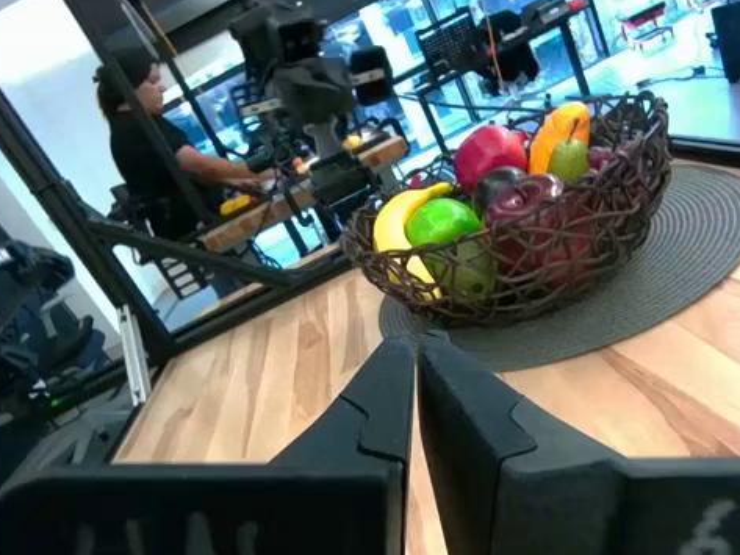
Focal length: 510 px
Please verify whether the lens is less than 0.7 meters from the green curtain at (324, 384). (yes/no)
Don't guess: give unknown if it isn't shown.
unknown

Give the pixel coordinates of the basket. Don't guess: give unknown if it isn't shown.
(534, 216)

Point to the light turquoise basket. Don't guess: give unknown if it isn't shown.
unknown

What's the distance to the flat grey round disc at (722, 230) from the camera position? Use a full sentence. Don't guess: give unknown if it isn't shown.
From the lens, the flat grey round disc at (722, 230) is about 0.414 meters away.

